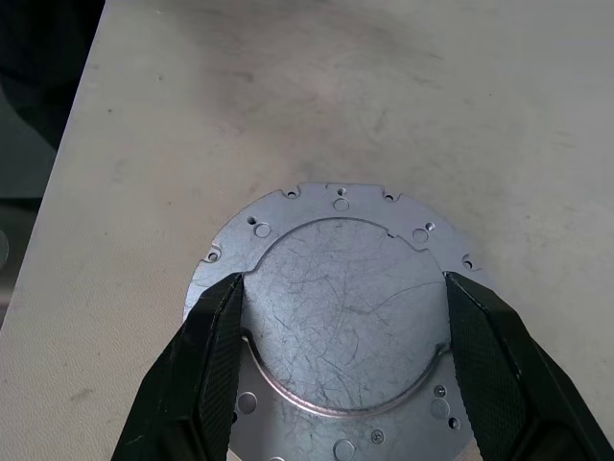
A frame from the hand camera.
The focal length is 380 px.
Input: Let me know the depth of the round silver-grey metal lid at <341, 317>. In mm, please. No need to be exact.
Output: 98 mm.
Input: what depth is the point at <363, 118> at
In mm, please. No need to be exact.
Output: 187 mm.
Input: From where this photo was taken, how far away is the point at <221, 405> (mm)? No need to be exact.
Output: 76 mm.
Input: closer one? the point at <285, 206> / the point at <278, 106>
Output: The point at <285, 206>.
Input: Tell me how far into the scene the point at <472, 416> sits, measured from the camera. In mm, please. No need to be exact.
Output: 82 mm.
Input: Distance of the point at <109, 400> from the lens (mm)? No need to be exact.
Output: 126 mm.
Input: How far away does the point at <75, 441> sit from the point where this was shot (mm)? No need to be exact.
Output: 120 mm.
